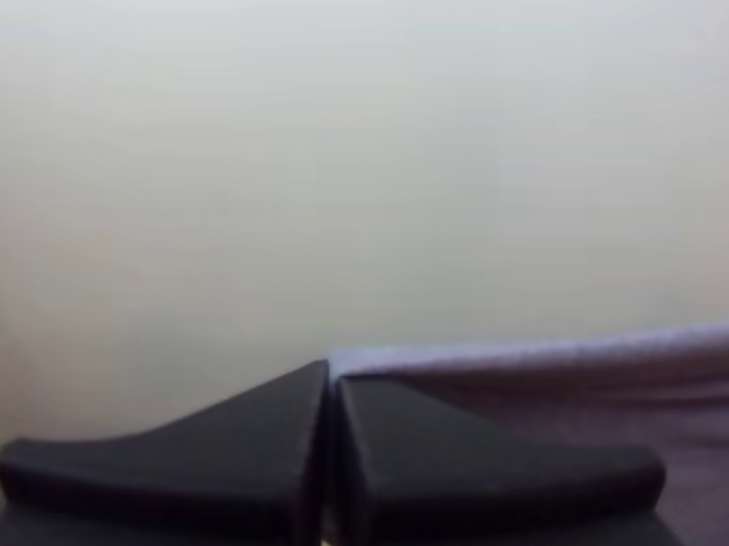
**Estimate how far from the lens the spot at pixel <264, 55> is.**
0.418 metres

**Estimate how far from the lens the spot at pixel <447, 59> is.**
0.425 metres

**Estimate how far from the lens the spot at pixel <309, 91> is.**
0.431 metres

**Estimate how far from the lens the spot at pixel <113, 207> is.**
0.458 metres

